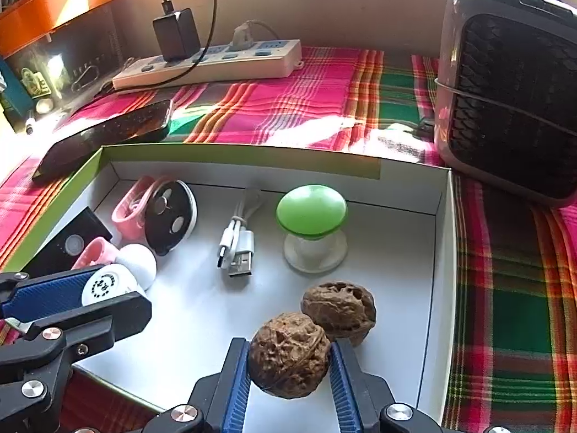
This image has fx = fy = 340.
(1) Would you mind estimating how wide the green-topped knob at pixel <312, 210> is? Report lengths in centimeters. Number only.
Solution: 3.2
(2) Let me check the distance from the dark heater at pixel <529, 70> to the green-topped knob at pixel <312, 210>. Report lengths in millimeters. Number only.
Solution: 144
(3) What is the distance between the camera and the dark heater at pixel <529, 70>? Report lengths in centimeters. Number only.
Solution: 12.3
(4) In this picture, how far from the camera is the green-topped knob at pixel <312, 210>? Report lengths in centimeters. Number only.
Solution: 15.2
